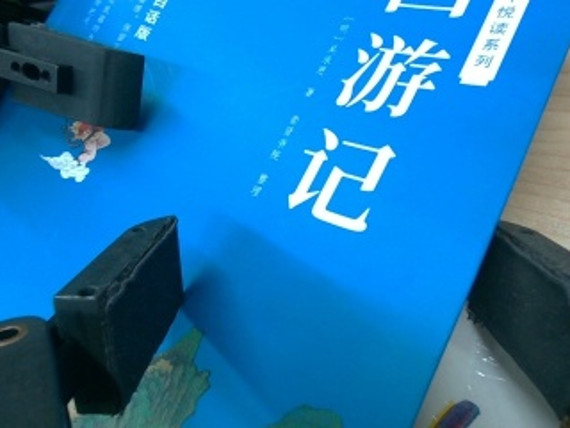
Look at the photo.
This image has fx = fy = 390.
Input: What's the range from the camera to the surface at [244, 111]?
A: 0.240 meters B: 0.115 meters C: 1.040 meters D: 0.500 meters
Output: B
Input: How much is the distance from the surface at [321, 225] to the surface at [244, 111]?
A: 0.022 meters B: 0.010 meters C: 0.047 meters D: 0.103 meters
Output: C
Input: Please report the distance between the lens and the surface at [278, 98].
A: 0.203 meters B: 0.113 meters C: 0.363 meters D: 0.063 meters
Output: B
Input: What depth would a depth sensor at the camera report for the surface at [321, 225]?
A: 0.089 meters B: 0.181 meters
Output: A
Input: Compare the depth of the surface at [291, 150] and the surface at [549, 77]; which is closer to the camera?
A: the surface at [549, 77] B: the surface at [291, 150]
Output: A
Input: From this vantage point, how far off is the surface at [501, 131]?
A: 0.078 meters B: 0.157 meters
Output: A
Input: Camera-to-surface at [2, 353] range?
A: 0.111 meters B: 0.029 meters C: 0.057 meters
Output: C
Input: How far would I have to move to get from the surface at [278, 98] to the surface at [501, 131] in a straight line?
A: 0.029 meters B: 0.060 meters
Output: B
